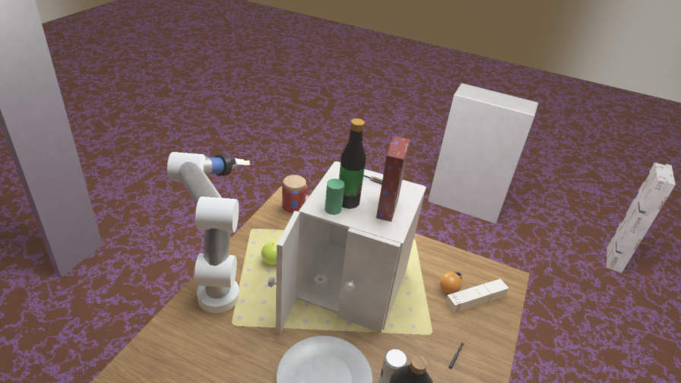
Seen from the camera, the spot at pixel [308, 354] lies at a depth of 126 cm.
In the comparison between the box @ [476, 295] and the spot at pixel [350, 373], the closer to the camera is the spot at pixel [350, 373].
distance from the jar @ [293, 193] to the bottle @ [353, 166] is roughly 53 cm
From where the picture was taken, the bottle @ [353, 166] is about 117 cm away.
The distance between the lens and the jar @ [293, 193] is 165 cm.
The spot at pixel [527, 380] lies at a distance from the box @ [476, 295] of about 109 cm.
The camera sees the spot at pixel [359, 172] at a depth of 118 cm.
